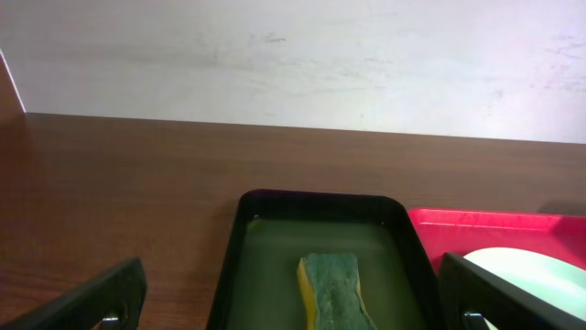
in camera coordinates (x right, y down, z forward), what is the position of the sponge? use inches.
(1.2, 3.9, 10.3)

